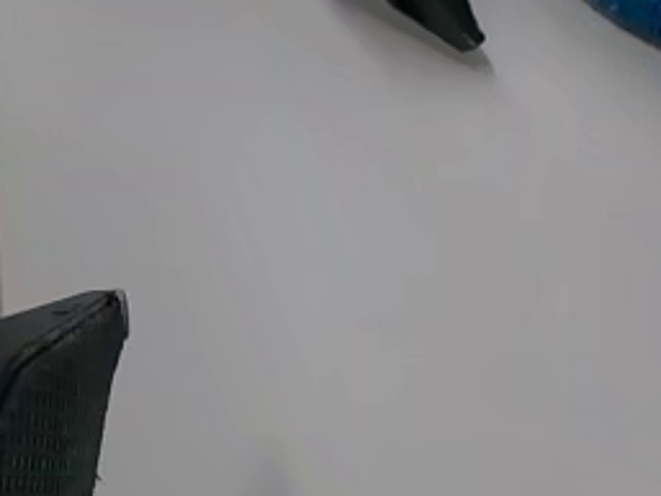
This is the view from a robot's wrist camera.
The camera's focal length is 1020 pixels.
**Question:** Tell which is farther away: pixel (42, 345) or pixel (6, 83).
**Answer:** Pixel (6, 83).

**Question:** From where this photo was taken, how far away is pixel (99, 335)?
**Answer:** About 9.6 centimetres.

**Question:** What's the distance from my viewpoint to pixel (615, 42)?
**Answer:** About 19.8 centimetres.

**Question:** please estimate depth for pixel (628, 73)
**Answer:** About 19.3 centimetres.

**Question:** How far into the scene is pixel (554, 44), counting from the camera?
**Answer:** About 20.0 centimetres.

**Question:** From where this photo was taken, how far away is pixel (500, 170)?
**Answer:** About 18.5 centimetres.

**Question:** In the actual world, pixel (99, 335) is how far from pixel (554, 44)?
**Answer:** About 13.3 centimetres.

